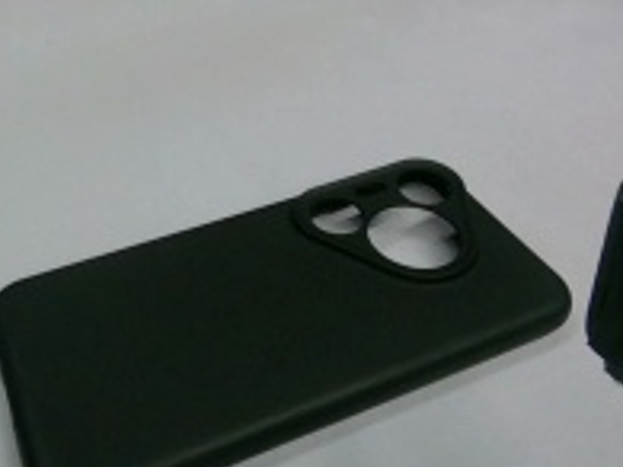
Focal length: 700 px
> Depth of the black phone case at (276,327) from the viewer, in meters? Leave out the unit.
0.202
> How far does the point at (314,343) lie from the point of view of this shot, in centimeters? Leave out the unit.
19.9
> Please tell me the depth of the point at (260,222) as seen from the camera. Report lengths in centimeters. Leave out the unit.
23.1
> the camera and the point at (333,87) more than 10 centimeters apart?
yes
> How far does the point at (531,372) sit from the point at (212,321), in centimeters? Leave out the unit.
9.2
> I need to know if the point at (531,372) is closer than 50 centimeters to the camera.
yes
